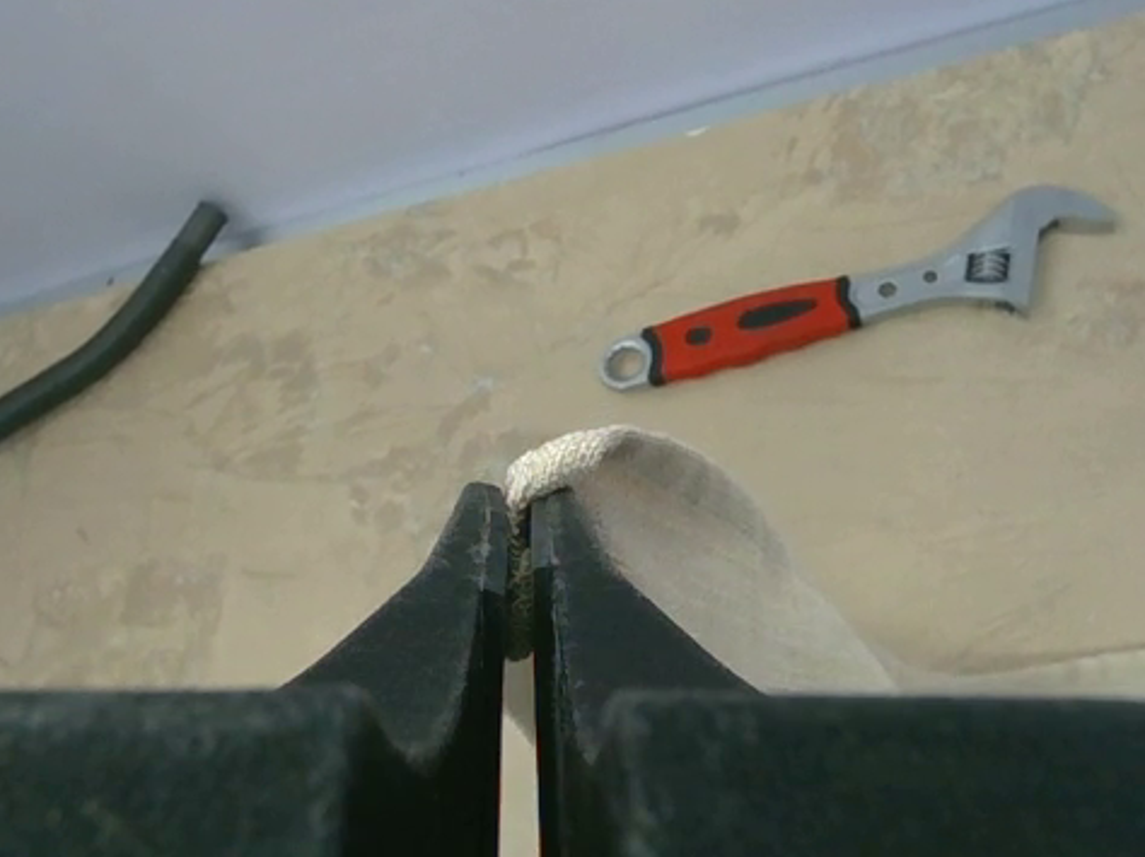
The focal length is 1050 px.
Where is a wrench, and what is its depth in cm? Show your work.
Position in the image: (779, 319)
Edge pixels: (655, 386), (1115, 216)
Apparent span = sqrt((1115 - 655)^2 + (386 - 216)^2) = 490 px
Real span: about 23.4 cm
Distance from the camera = focal length * real span / apparent span = 1050 * 23.4 / 490 = 50.1 cm
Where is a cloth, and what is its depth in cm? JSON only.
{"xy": [687, 534], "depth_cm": 16.7}
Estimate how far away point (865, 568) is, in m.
0.475
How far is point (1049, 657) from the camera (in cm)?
43.3
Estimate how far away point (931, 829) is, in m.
0.032
